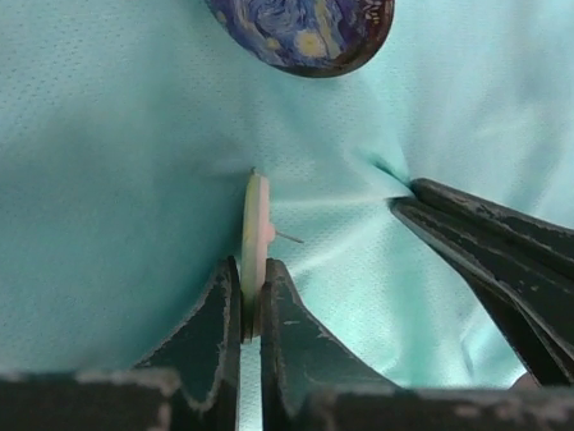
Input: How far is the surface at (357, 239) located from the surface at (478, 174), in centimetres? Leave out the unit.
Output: 5.8
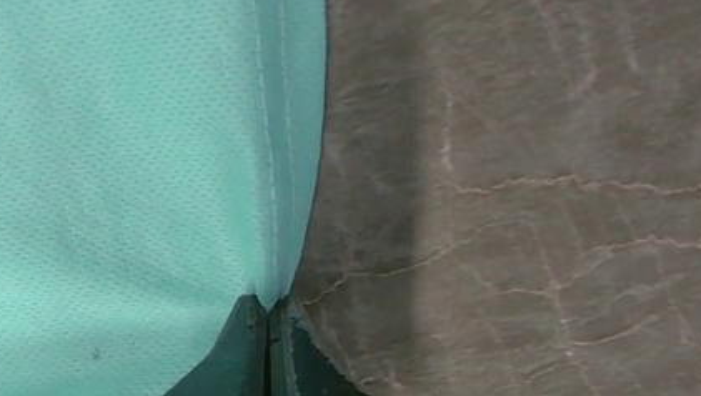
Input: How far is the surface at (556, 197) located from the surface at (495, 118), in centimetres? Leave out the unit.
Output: 2.1
